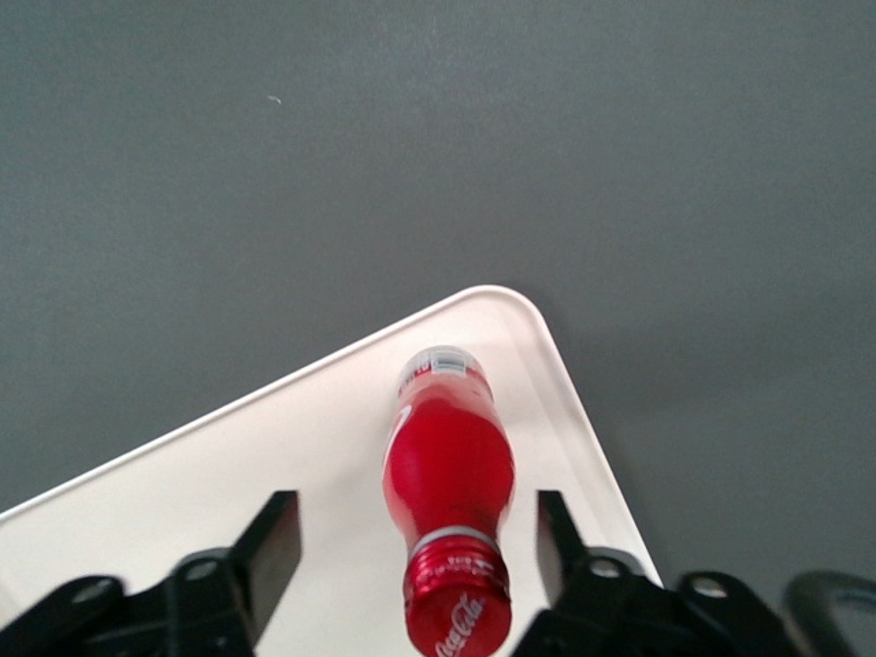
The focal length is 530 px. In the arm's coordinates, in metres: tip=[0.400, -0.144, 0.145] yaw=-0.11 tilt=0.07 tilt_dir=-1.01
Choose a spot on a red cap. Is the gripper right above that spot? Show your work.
Red cap: pixel (457, 602)
Going straight down, the gripper lands at: (411, 510)
Offset right in the picture ≈ 0.012 m
Offset up in the picture ≈ -0.007 m
Picture right, in the arm's axes = (cos(yaw), sin(yaw)) = (cos(-0.11), sin(-0.11)) = (0.994, -0.110)
Picture up, in the arm's axes = (-sin(yaw), cos(yaw)) = (0.110, 0.994)
Move = offset right · picture right + offset up · picture up = 0.012 · (0.994, -0.110) + (-0.007) · (0.110, 0.994) = (0.011, -0.008) m
Target = tip + move = (0.400, -0.144) + (0.011, -0.008) = (0.411, -0.152) m
Length of the move = √(0.011² + (-0.008)²) = 0.014 m
Lined up (within 0.02 m)? 0.014 < 0.02, so yes
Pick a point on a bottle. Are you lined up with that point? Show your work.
Bottle: pixel (448, 466)
Going straight down, the gripper lands at: (411, 510)
Offset right in the picture ≈ 0.011 m
Offset up in the picture ≈ 0.007 m
Picture right, in the arm's axes = (cos(yaw), sin(yaw)) = (cos(-0.11), sin(-0.11)) = (0.994, -0.110)
Picture up, in the arm's axes = (-sin(yaw), cos(yaw)) = (0.110, 0.994)
Move = offset right · picture right + offset up · picture up = 0.011 · (0.994, -0.110) + 0.007 · (0.110, 0.994) = (0.012, 0.006) m
Target = tip + move = (0.400, -0.144) + (0.012, 0.006) = (0.412, -0.138) m
Length of the move = √(0.012² + 0.006²) = 0.013 m
Lined up (within 0.02 m)? 0.013 < 0.02, so yes
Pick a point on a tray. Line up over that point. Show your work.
Tray: pixel (181, 496)
Going straight down, the gripper lands at: (411, 510)
Offset right in the picture ≈ -0.145 m
Offset up in the picture ≈ -0.071 m, ignoring height (the point only appears above the landing spot because of the viewpoint)
Picture right, in the arm's axes = (cos(yaw), sin(yaw)) = (cos(-0.11), sin(-0.11)) = (0.994, -0.110)
Picture up, in the arm's axes = (-sin(yaw), cos(yaw)) = (0.110, 0.994)
Move = offset right · picture right + offset up · picture up = -0.145 · (0.994, -0.110) + (-0.071) · (0.110, 0.994) = (-0.152, -0.055) m
Target = tip + move = (0.400, -0.144) + (-0.152, -0.055) = (0.248, -0.199) m
Length of the move = √((-0.152)² + (-0.055)²) = 0.162 m
Already lined up (within 0.02 m)? 0.162 ≥ 0.02, so no
